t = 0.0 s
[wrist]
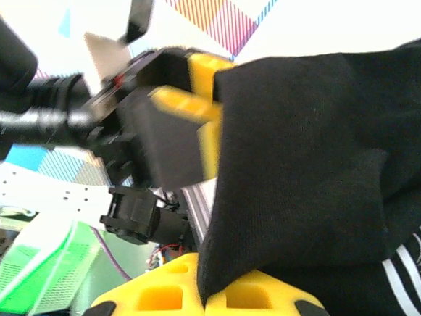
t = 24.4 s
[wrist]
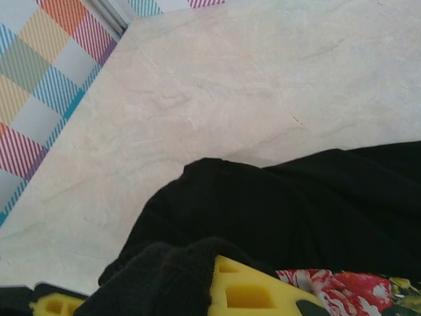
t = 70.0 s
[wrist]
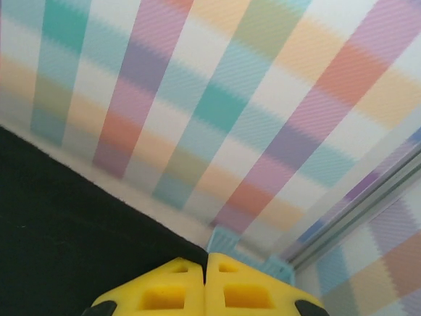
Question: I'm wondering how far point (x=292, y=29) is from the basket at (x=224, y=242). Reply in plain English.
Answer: roughly 18.2 inches

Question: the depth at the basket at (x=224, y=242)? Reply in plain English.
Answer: Around 26.1 inches.

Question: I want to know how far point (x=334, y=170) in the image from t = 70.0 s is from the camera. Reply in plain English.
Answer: Roughly 24.6 inches from the viewpoint.

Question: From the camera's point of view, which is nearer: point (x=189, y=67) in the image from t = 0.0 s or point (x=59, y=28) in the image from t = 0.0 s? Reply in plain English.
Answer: Point (x=189, y=67) in the image from t = 0.0 s, I think.

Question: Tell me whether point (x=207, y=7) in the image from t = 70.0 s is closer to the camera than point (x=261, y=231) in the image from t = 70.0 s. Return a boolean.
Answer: True

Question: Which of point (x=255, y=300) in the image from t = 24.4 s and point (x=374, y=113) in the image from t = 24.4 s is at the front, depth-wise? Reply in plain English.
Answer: Closer: point (x=255, y=300) in the image from t = 24.4 s

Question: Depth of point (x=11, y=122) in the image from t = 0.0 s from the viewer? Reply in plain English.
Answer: Roughly 8.0 inches.

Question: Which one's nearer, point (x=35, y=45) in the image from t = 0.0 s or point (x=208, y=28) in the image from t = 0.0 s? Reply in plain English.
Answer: That's point (x=35, y=45) in the image from t = 0.0 s.

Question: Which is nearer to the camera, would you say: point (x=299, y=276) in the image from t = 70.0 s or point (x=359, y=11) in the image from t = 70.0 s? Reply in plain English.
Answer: Point (x=359, y=11) in the image from t = 70.0 s is nearer.

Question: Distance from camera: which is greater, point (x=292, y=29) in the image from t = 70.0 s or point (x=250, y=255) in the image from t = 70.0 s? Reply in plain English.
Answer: I'd go with point (x=250, y=255) in the image from t = 70.0 s.

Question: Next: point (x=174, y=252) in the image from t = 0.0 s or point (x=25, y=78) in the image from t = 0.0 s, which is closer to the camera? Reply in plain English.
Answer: That's point (x=25, y=78) in the image from t = 0.0 s.

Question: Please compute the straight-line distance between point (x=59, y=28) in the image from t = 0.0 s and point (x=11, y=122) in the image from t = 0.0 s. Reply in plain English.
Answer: Roughly 17.3 inches in a straight line.

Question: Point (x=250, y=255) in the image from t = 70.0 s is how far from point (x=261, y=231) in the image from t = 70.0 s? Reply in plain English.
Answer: That's roughly 4.1 inches.

